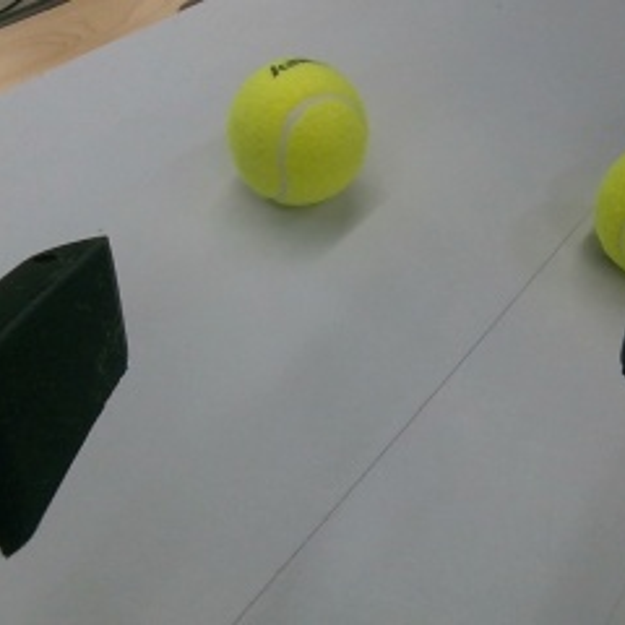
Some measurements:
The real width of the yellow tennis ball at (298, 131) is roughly 6.2 centimetres.
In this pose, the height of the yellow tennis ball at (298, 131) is 6.3 centimetres.
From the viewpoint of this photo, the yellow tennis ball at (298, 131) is 23.9 centimetres away.
